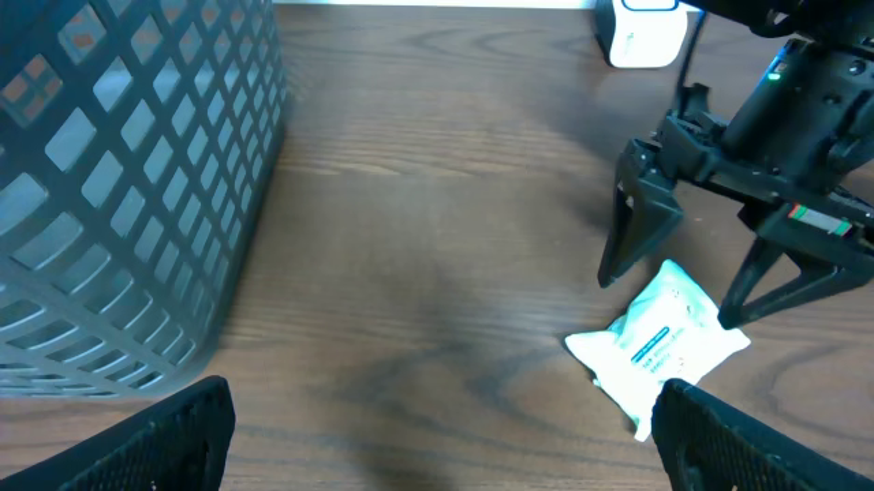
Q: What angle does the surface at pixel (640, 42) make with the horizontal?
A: 88 degrees.
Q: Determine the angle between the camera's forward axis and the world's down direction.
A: 35 degrees.
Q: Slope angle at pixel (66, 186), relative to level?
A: 88 degrees.
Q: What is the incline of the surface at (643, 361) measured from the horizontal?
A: 22 degrees.
